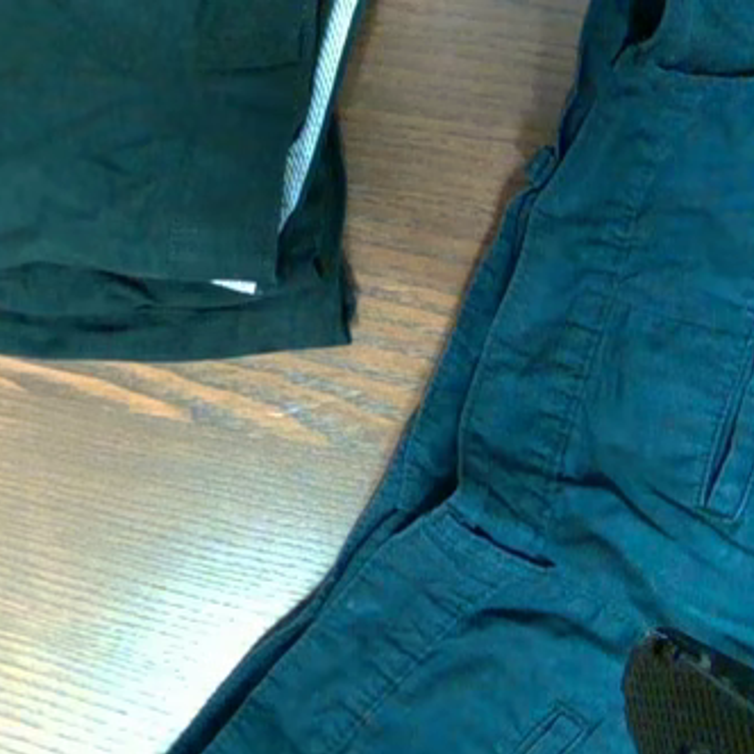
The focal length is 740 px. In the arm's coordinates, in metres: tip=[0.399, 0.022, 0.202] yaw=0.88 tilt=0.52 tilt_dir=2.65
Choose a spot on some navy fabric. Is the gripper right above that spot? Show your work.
Navy fabric: at (696, 462)
Going straight down, the gripper lands at: (334, 517)
Gap right in the image ≈ 0.141 m
Gap up in the image ≈ 0.024 m
Image right, in the arm's axes = (cos(yaw), sin(yaw)) = (cos(0.88), sin(0.88)) = (0.637, 0.771)
Image up, in the arm's axes = (-sin(yaw), cos(yaw)) = (-0.771, 0.637)
Move = gap right × image right + gap up × image up = 0.141 × (0.637, 0.771) + 0.024 × (-0.771, 0.637) = (0.071, 0.124) m
Goal = tip + move = (0.399, 0.022) + (0.071, 0.124) = (0.470, 0.146) m
Distance to move = √(0.071² + 0.124²) = 0.143 m
Lined up (within 0.02 m)? 0.143 ≥ 0.02, so no
